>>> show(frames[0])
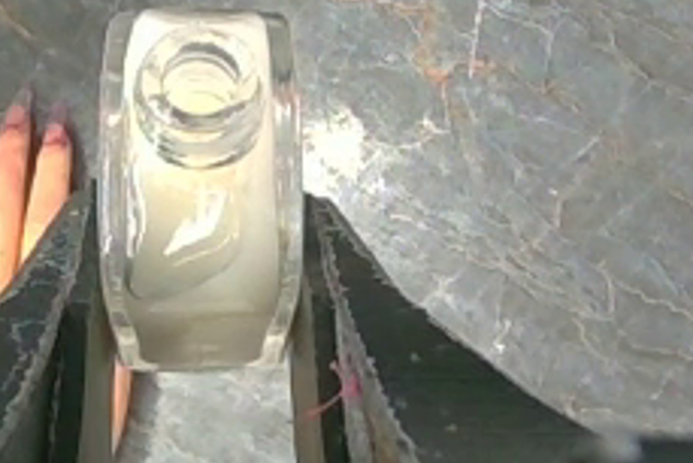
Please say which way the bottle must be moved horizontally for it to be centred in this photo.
Right
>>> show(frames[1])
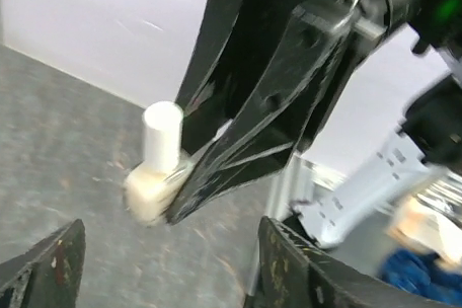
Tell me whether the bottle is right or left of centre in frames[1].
Left
